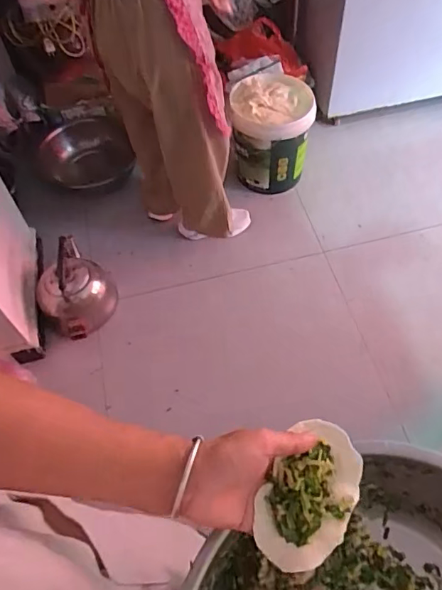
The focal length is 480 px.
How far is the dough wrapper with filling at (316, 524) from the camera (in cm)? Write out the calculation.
Edge pixels: (342, 429), (271, 564)
Physical size ≈ 13.6 cm
Size in the image = sqrt((342 - 271)^2 + (564 - 429)^2) = 153 px
Depth = focal length * physical size / size in the image = 480 * 13.6 / 153 = 42.7 cm
